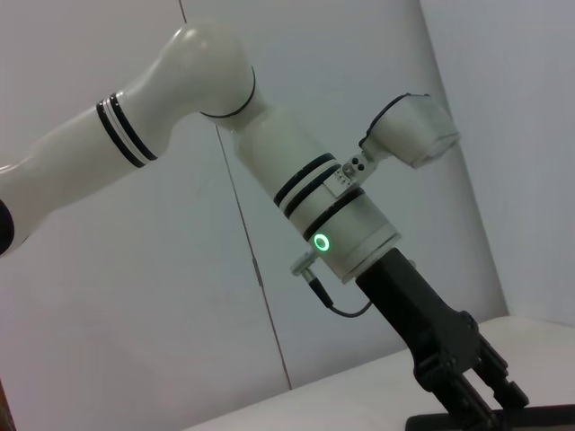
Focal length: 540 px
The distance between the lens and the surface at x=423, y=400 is 25.8 in.
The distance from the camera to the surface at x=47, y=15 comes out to 30.7 in.
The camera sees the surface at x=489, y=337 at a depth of 31.6 in.
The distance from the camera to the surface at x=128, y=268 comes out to 31.3 in.
